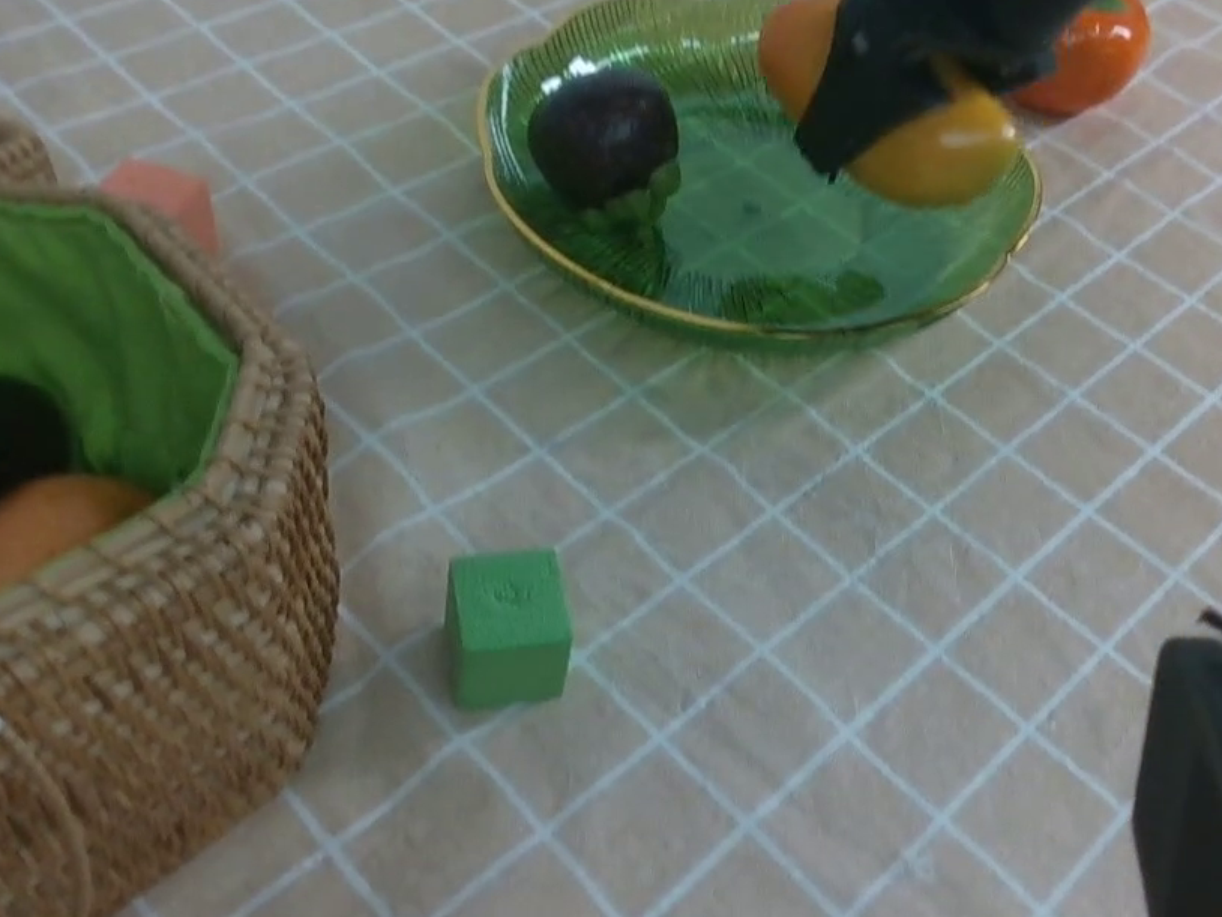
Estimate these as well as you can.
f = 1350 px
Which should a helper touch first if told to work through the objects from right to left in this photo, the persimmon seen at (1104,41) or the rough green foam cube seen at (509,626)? The persimmon
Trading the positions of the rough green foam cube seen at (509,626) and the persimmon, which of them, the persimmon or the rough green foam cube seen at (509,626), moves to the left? The persimmon
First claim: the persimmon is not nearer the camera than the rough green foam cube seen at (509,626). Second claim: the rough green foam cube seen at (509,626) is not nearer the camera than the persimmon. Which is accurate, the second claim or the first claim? The first claim
